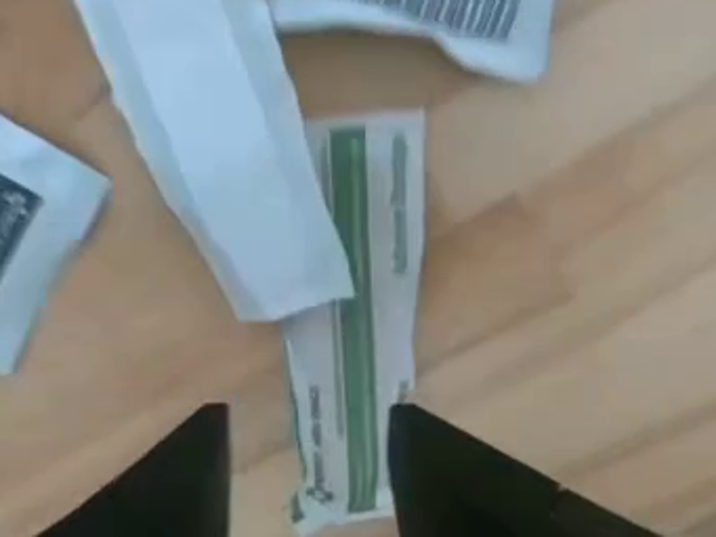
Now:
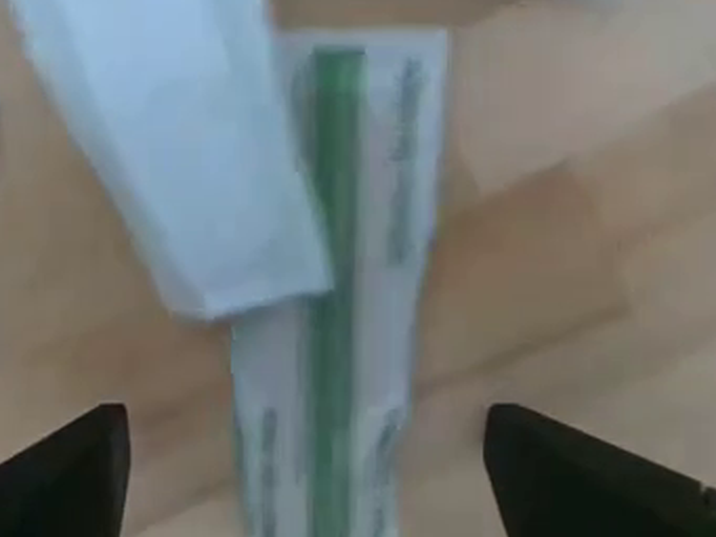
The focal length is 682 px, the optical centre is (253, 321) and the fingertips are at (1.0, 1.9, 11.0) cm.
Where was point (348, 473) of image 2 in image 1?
[375, 428]
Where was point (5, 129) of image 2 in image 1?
[118, 197]
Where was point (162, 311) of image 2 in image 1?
[234, 318]
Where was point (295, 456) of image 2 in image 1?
[336, 417]
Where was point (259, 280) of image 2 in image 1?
[301, 293]
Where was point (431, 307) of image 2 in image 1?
[426, 303]
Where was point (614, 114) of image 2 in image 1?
[545, 160]
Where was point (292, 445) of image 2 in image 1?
[334, 410]
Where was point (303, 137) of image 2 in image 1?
[326, 193]
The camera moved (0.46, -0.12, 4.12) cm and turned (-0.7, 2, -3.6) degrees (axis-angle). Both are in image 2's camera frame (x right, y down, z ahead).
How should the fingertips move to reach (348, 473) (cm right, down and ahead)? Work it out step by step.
Same point in image 1: (375, 428)
Lens distortion: small
Corrected for the turn = (375, 428) rotated by (0.7, -2, 3.6) degrees = (344, 426)
Disparity in y = 426 - 473 = -47 px
Pixels from centre = 426 - 321 = 105 px
Depth = (focal length * move down - pixels from centre * move ahead) / disparity = (682 * (-0.12) - 105 * 4.12) / (-47) = (-81.84 - 432.6) / (-47) = -514.44 / (-47) = 10.9 cm
Right of the camera = (x - centre x) * depth / focal length = (348 - 253) * 10.9 / 682 = 1.5 cm
Down from the camera = (y - centre y) * depth / focal length = (473 - 321) * 10.9 / 682 = 2.4 cm
From the fingertips = (right, down, depth) - fingertips = (1.5, 2.4, 10.9) - (1.0, 1.9, 11.0) = (0.5, 0.5, -0.1) cm
Would the fingertips close on that exact spot? yes
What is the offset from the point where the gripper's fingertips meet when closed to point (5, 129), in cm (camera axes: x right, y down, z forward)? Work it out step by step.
Same point in image 1: (118, 197)
Lens distortion: small
Corrected for the turn = (118, 197) rotated by (0.7, -2, 3.6) degrees = (101, 178)
Disparity in x = 101 - 5 = 96 px
Pixels from centre = 101 - 253 = -152 px
Depth = (focal length * move right - pixels from centre * move ahead) / disparity = (682 * 0.46 - (-152) * 4.12) / 96 = (313.72 - (-626.24)) / 96 = 939.96 / 96 = 9.8 cm
Right of the camera = (x - centre x) * depth / focal length = (5 - 253) * 9.8 / 682 = -3.6 cm
Down from the camera = (y - centre y) * depth / focal length = (129 - 321) * 9.8 / 682 = -2.8 cm
From the fingertips = (right, down, depth) - fingertips = (-3.6, -2.8, 9.8) - (1.0, 1.9, 11.0) = (-4.6, -4.7, -1.2) cm
Would the fingertips close on that exact spot? no
